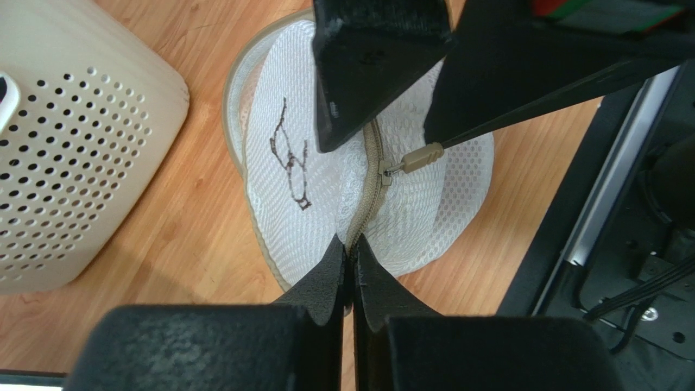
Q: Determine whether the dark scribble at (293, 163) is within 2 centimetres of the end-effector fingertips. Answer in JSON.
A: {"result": false}
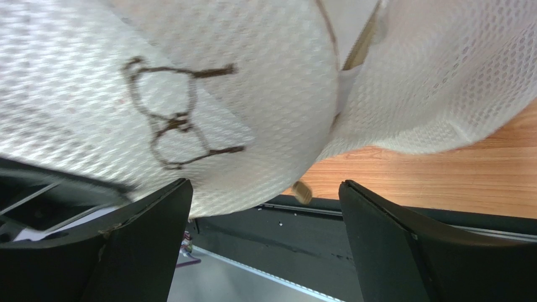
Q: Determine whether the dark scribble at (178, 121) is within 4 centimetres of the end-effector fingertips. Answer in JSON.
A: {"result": false}
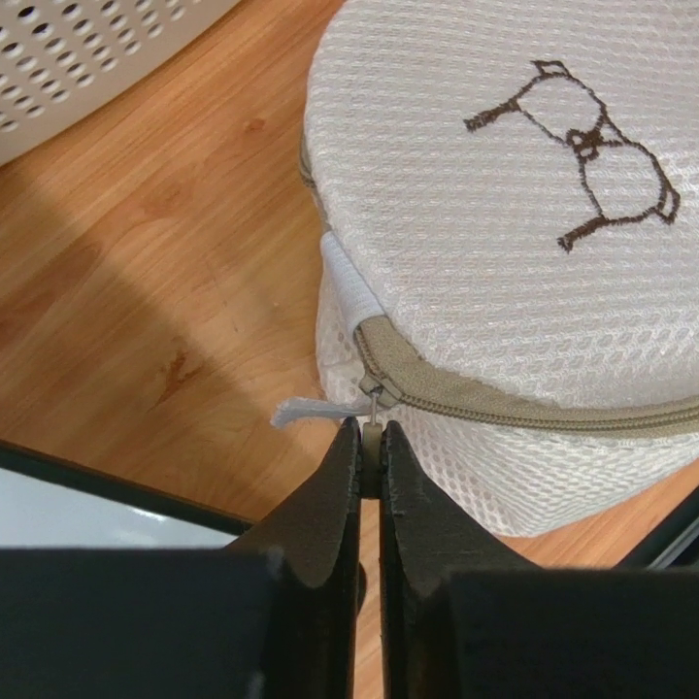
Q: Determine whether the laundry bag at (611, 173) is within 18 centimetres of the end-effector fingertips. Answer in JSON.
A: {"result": true}
